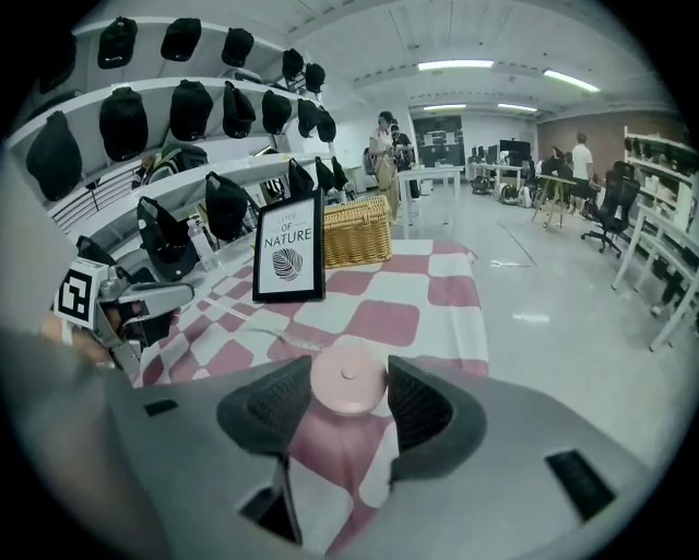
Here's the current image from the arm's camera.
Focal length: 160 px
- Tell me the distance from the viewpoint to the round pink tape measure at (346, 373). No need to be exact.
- 10 centimeters
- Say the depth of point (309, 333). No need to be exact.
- 21 centimeters
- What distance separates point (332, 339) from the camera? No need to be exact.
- 19 centimeters
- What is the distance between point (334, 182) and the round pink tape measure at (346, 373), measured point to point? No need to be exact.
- 117 centimeters
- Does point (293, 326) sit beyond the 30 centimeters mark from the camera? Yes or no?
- no
